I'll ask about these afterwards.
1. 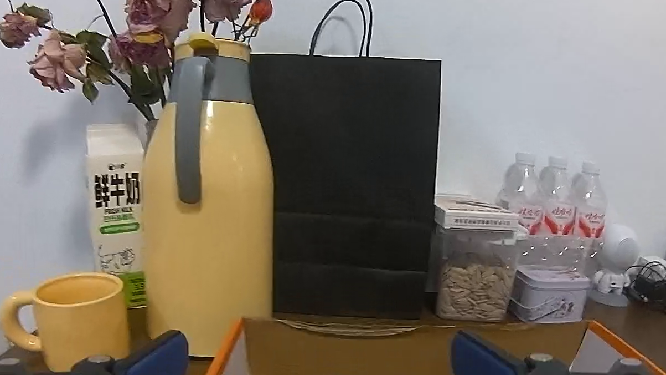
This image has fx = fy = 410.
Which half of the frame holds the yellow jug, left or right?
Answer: left
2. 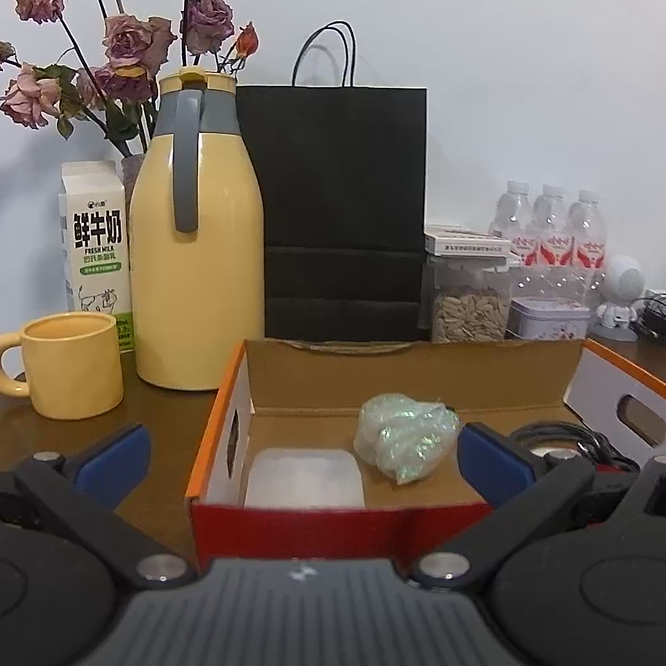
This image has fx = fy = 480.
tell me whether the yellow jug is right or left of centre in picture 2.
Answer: left
